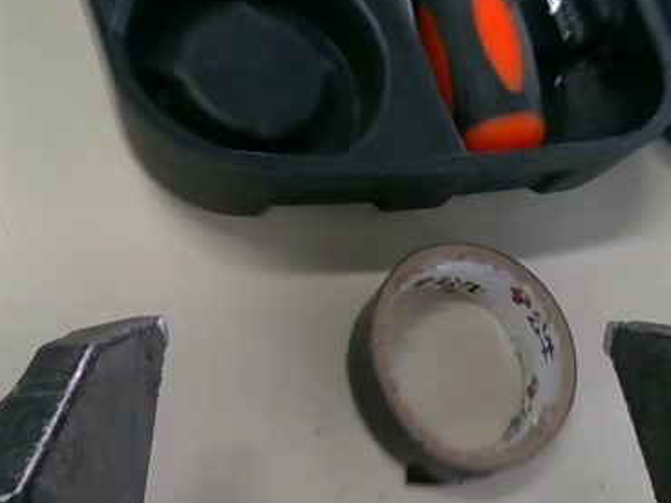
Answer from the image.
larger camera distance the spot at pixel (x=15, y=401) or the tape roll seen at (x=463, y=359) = the tape roll seen at (x=463, y=359)
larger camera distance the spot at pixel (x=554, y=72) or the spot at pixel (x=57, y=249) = the spot at pixel (x=554, y=72)
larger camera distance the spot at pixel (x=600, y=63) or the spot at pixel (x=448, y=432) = the spot at pixel (x=600, y=63)
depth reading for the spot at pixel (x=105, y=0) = 15.1 cm
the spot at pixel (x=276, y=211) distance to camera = 16.6 cm
